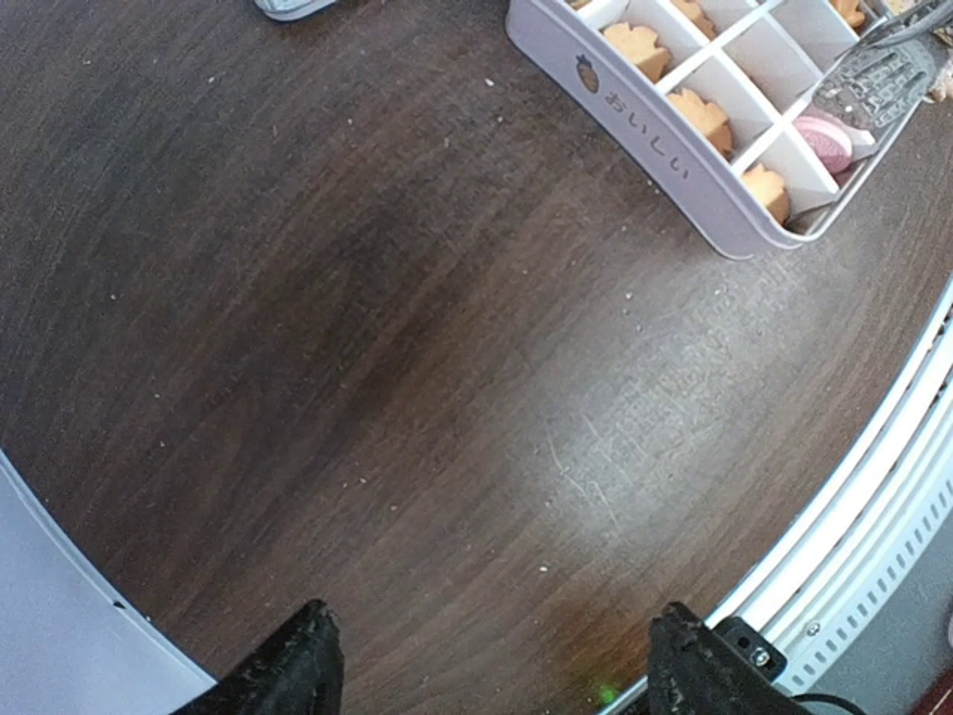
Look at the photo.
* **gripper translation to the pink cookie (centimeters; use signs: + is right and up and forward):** [16, 11, 16]
